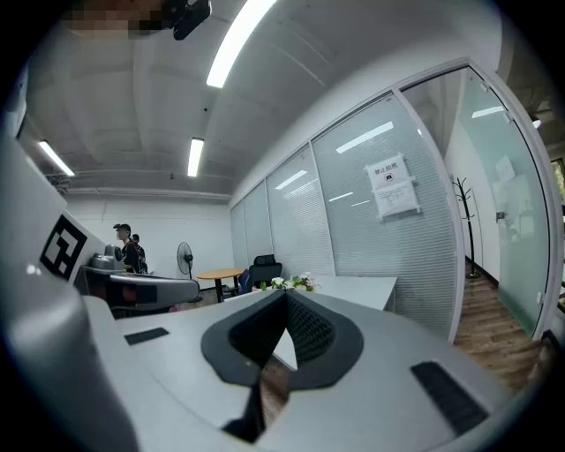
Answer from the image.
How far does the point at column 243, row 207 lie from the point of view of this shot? 3204mm
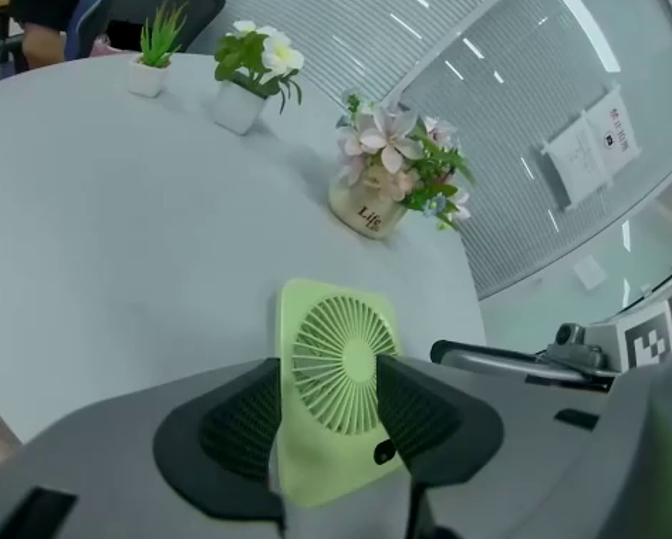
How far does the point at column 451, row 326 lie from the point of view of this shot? 389mm
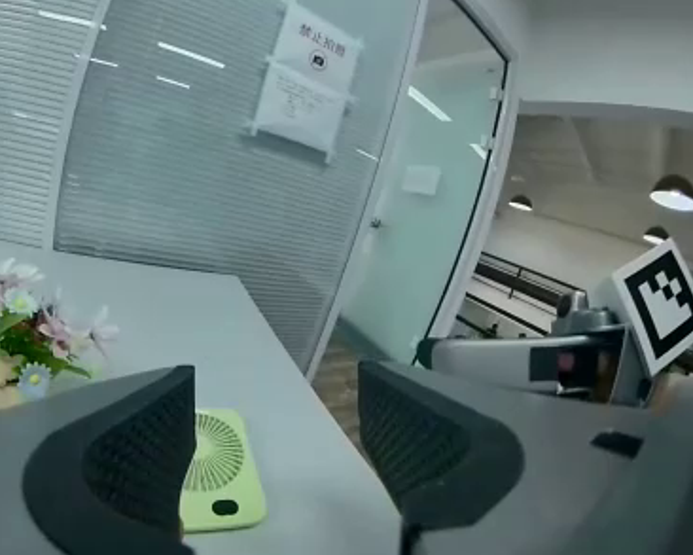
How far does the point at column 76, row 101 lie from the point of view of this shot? 440mm
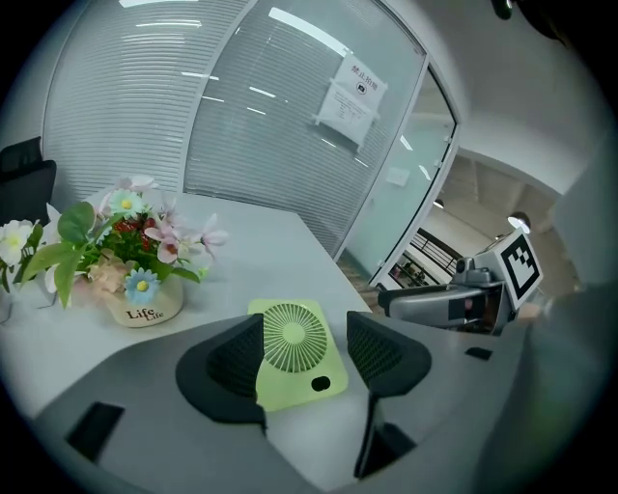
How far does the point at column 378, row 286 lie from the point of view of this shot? 2010mm
